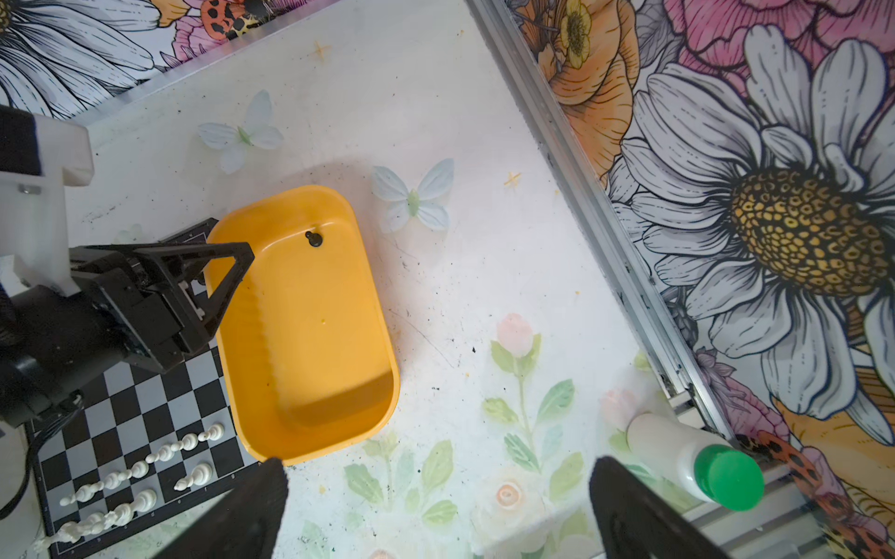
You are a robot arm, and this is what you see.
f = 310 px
Would you say the board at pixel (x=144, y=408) is left or right of the gripper?
(A) right
(B) left
=> B
Please find the distance between the white pawn at pixel (x=200, y=474) and the gripper's fingertips.
(A) 24.2 inches
(B) 14.5 inches
=> B
gripper has to go left to reach the yellow tray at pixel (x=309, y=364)?
(A) Yes
(B) No
=> A
What forward advance puts the fingertips level with the yellow tray?
(A) 9.1 inches
(B) 34.3 inches
(C) 17.6 inches
=> A
